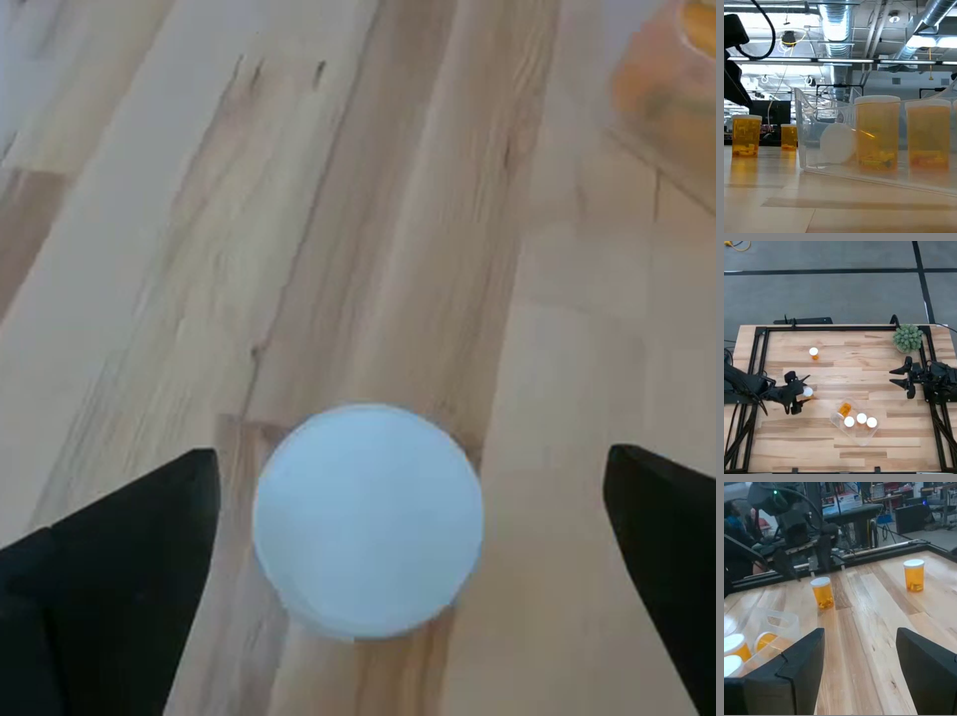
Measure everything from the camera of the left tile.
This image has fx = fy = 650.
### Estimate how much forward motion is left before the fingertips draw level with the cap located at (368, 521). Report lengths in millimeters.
around 11 mm

